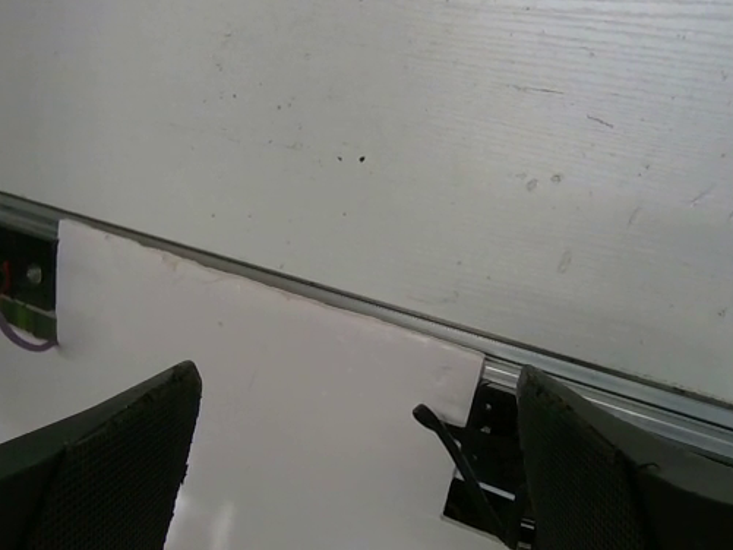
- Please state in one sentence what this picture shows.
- The picture shows a close view of a pale, marked surface beside a metal rail and a plain white panel, with two dark gripper fingers at the lower edge.
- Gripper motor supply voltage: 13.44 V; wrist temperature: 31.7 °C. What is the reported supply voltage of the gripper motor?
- The reported supply voltage of the gripper motor is 13.44 V.
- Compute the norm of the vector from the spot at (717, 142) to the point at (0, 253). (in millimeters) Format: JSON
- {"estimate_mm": 611}
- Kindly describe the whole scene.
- A pale surface with small dark specks and scuffs fills the upper part of the view, and a metallic rail runs diagonally along its edge. Below the rail lies a plain white panel, with dark hardware visible on either side of it. Two black textured gripper fingers extend into the view from the bottom corners.
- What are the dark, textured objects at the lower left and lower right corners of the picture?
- They appear to be the fingers of the gripper.
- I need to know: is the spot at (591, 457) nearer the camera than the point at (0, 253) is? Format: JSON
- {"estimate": true}
